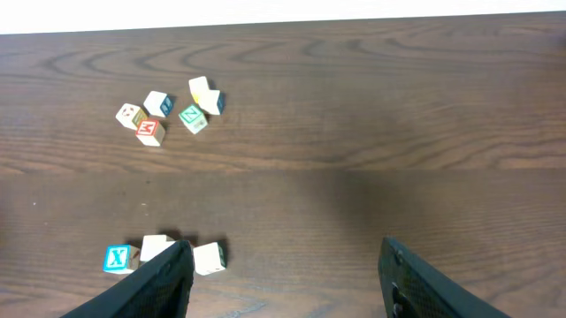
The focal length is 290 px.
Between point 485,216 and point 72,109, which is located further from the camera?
point 72,109

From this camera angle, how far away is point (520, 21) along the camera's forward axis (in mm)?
555

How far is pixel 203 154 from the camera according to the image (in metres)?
0.459

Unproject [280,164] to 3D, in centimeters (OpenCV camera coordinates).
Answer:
(0.1, 1.1, 44.2)

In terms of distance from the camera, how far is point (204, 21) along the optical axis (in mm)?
602

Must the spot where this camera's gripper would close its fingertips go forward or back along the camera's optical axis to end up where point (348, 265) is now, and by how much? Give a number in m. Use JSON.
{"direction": "forward", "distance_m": 0.272}

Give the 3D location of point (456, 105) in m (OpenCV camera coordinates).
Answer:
(0.293, -0.087, 0.473)

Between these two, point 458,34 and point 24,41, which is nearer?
point 458,34

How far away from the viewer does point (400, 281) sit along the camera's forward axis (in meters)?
0.079

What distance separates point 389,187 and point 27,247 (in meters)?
0.523

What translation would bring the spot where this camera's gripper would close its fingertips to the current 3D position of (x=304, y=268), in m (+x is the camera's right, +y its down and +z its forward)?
(0.031, 0.107, 0.274)

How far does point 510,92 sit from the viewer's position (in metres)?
0.479

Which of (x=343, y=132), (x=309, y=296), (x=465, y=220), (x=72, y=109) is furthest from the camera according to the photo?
(x=72, y=109)

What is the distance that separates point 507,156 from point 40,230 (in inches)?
27.45

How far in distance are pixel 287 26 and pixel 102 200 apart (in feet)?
1.538

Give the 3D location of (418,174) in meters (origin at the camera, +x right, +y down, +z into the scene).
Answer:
(0.203, 0.024, 0.419)

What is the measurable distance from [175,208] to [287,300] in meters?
0.203

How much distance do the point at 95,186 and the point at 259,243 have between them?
0.899ft

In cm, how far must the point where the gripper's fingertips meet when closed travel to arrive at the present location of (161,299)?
3.7

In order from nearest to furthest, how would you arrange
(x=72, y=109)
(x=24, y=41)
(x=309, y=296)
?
(x=309, y=296) → (x=72, y=109) → (x=24, y=41)

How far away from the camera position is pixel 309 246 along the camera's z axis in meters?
0.382

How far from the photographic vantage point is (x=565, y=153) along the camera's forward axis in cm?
42.1

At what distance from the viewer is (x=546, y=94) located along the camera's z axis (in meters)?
0.471

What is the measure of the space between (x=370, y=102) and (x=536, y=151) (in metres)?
0.252

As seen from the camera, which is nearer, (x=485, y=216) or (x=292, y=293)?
(x=292, y=293)

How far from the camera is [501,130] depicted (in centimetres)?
44.6

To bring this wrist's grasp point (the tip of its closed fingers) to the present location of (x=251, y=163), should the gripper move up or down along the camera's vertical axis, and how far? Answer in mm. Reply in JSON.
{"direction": "up", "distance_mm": 25}
